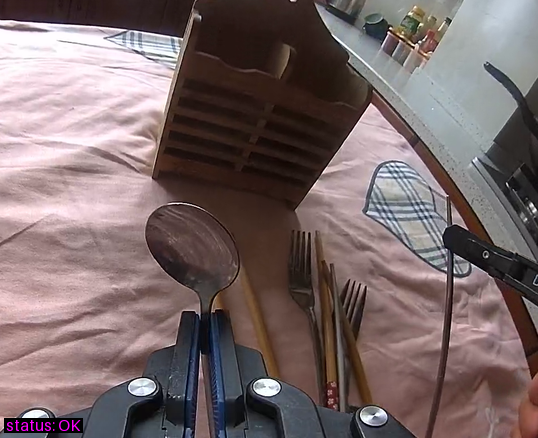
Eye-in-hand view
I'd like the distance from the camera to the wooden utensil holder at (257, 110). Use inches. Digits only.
9.8
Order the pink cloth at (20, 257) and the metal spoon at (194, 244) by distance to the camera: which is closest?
metal spoon
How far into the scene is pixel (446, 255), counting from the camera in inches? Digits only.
16.0
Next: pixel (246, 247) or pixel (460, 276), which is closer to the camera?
pixel (246, 247)
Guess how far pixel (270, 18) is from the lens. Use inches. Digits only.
9.9
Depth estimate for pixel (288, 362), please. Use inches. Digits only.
8.7
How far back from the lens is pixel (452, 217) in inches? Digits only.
19.5
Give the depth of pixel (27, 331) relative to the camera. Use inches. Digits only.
5.9
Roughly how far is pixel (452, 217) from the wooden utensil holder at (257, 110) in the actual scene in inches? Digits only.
15.5
